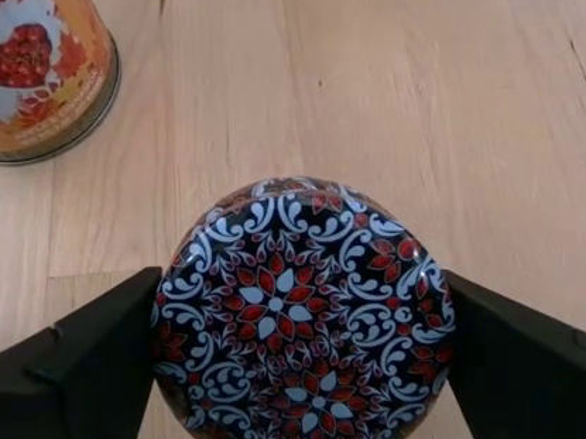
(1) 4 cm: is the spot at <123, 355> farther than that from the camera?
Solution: yes
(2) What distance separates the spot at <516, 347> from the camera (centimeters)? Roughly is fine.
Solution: approx. 8 cm
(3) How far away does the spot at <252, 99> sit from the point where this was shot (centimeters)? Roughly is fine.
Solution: approx. 18 cm
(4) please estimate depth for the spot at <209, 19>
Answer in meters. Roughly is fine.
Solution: approx. 0.19 m
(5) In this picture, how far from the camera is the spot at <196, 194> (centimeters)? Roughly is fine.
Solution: approx. 17 cm
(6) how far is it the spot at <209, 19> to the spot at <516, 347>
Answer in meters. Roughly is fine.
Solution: approx. 0.17 m
